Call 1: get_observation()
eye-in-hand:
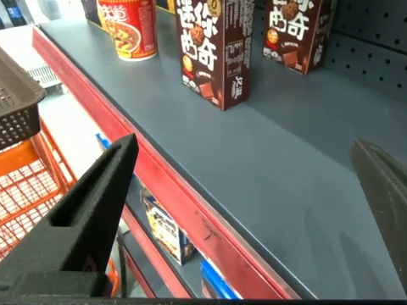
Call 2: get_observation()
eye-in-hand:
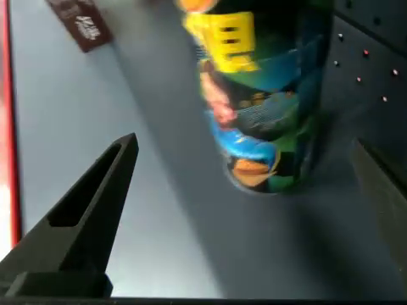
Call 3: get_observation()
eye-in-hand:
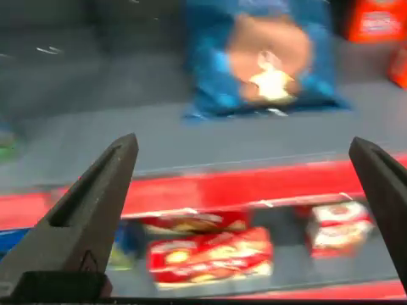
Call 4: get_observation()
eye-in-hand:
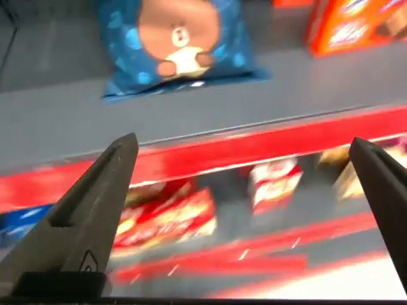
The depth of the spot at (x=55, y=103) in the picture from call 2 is 34.8 centimetres.
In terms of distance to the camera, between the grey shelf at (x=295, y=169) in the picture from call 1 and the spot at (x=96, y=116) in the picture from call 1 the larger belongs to the spot at (x=96, y=116) in the picture from call 1.
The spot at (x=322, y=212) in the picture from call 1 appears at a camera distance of 24.7 centimetres.
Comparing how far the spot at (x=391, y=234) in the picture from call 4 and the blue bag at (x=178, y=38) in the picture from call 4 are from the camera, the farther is the blue bag at (x=178, y=38) in the picture from call 4.
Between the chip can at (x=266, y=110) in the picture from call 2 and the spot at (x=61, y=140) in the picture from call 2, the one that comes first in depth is the chip can at (x=266, y=110) in the picture from call 2.
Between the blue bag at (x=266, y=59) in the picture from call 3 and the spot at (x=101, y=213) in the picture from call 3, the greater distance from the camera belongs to the blue bag at (x=266, y=59) in the picture from call 3.
